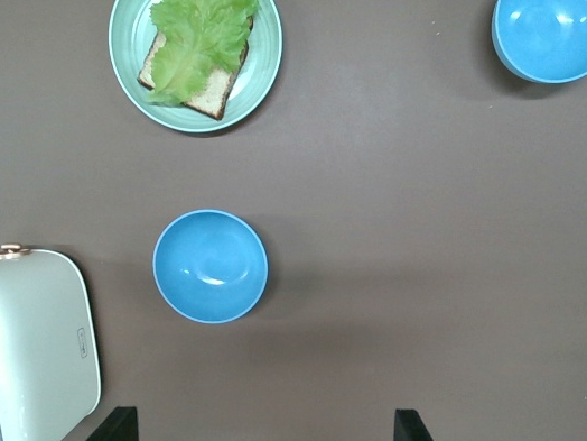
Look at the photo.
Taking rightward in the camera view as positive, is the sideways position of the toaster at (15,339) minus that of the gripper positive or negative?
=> Negative.
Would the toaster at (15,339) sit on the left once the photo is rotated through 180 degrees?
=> No.
